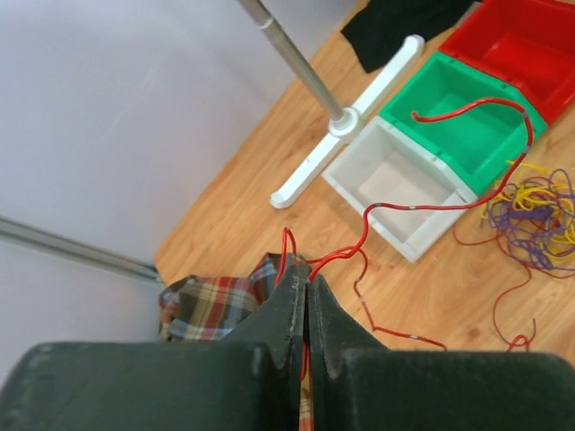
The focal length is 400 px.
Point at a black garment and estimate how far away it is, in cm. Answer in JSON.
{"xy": [393, 19], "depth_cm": 69.1}
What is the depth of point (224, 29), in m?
0.699
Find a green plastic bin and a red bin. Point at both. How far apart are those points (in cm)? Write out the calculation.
Green plastic bin: pixel (475, 140), depth ≈ 57.3 cm
Red bin: pixel (536, 42), depth ≈ 57.4 cm
Gap across the image ≈ 16.8 cm
Depth gap = 57.4 - 57.3 = 0.1 cm
Distance = sqrt(gap across the image^2 + depth gap^2) = sqrt(16.8^2 + 0.1^2) = 16.8 cm
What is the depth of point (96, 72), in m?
0.626
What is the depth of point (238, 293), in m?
0.584
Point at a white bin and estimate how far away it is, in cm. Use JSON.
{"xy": [385, 169], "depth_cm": 63.7}
